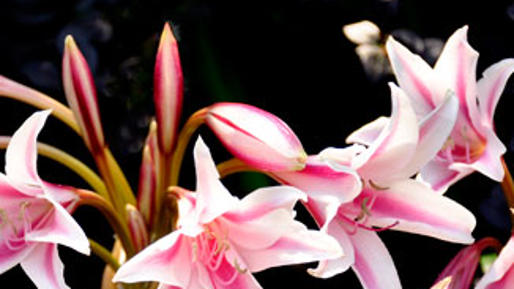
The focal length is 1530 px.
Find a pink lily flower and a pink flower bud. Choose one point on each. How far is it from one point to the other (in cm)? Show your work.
Pink lily flower: pixel (390, 202), depth ~ 67.8 cm
Pink flower bud: pixel (167, 90), depth ~ 68.8 cm
Gap in the image plane ~ 11.1 cm
Depth gap = 68.8 - 67.8 = 1.0 cm
Distance = sqrt(gap in the image plane**2 + depth gap**2) = sqrt(11.1**2 + 1.0**2) = 11.1 cm
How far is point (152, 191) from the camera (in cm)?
70.2
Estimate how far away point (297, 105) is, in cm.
95.3
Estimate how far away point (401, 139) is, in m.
0.640
